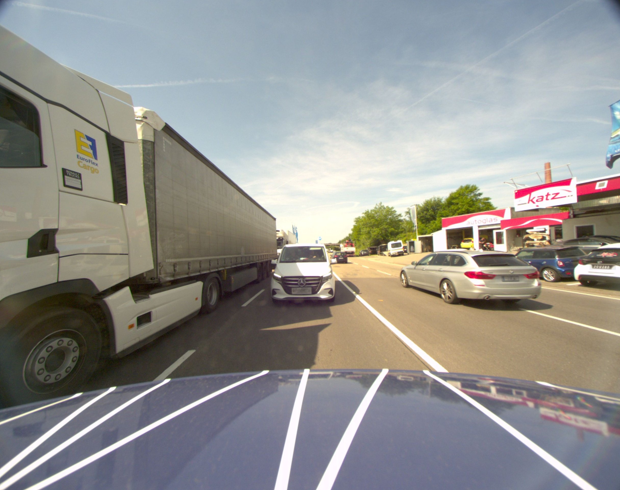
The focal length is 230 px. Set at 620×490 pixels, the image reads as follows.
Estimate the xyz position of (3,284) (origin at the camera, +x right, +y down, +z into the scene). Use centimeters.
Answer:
(-260, 33, 193)

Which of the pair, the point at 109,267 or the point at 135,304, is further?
the point at 135,304

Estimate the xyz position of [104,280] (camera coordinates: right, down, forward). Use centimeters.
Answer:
(-262, 46, 292)

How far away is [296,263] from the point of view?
8390 millimetres

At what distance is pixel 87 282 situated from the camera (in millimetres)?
2669

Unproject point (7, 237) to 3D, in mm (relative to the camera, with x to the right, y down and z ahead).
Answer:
(-2627, -64, 1993)

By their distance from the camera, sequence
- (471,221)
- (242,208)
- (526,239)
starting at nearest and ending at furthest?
1. (242,208)
2. (526,239)
3. (471,221)

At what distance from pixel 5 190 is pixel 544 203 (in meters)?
22.8

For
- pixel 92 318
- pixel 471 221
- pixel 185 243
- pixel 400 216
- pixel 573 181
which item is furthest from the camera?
pixel 400 216

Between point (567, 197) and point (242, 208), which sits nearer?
point (242, 208)

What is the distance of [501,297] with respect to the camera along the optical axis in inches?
184

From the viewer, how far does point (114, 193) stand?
10.2 feet

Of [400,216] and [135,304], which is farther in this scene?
[400,216]

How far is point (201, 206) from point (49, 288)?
3.60 meters

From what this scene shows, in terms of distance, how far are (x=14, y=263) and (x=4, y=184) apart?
821 mm

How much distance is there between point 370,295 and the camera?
8.37m

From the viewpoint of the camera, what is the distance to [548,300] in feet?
14.0

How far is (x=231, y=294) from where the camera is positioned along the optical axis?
24.8ft

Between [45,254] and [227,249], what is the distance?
487 cm

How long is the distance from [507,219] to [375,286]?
22.8 m

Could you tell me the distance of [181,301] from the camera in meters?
4.63

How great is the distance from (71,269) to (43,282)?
311 millimetres

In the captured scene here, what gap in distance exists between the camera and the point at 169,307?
4.15 m
